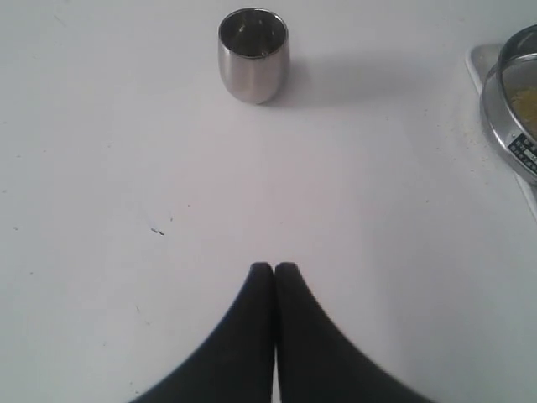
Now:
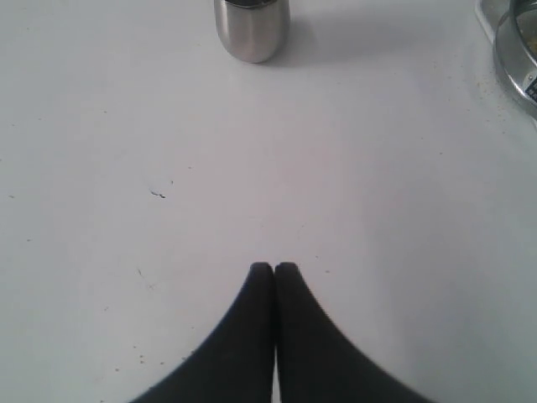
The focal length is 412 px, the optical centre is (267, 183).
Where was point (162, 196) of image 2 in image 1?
[161, 233]
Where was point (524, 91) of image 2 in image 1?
[507, 146]
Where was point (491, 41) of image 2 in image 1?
[478, 92]
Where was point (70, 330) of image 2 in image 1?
[70, 365]
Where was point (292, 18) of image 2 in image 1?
[291, 60]
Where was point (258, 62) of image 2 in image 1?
[259, 103]
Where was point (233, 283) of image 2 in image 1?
hidden
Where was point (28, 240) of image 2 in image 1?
[31, 273]
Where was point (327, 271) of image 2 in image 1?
hidden
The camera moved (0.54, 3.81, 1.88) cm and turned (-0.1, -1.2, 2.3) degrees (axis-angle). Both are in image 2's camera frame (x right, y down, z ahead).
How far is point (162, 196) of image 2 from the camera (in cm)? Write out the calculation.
Same point in image 1: (161, 233)
Lens distortion: small
With the camera's turn undone = (161, 233) rotated by (0.1, 1.2, -2.3) degrees = (172, 236)
Shift in y = 236 - 196 = 40 px
Pixels from centre = 236 - 183 = 53 px
Depth = (focal length * move down - pixels from centre * move ahead) / shift = (412 * 3.81 - 53 * 1.88) / 40 = (1569.72 - 99.64) / 40 = 1470.08 / 40 = 36.8 cm
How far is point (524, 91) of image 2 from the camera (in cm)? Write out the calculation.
Same point in image 1: (507, 146)
Lens distortion: small
With the camera's turn undone = (507, 146) rotated by (0.1, 1.2, -2.3) degrees = (517, 135)
Shift in y = 135 - 91 = 44 px
Pixels from centre = 135 - 183 = -48 px
Depth = (focal length * move down - pixels from centre * move ahead) / shift = (412 * 3.81 - (-48) * 1.88) / 44 = (1569.72 - (-90.24)) / 44 = 1659.96 / 44 = 37.7 cm
